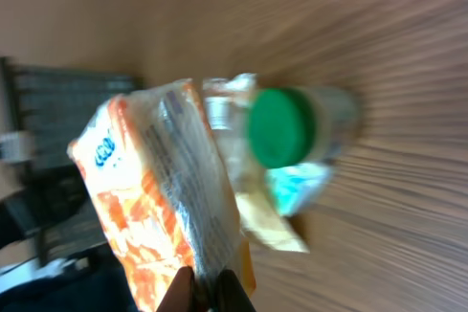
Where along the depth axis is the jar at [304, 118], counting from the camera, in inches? 8.9 in.
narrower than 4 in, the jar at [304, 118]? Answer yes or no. Yes.
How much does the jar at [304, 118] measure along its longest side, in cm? 9.7 cm.
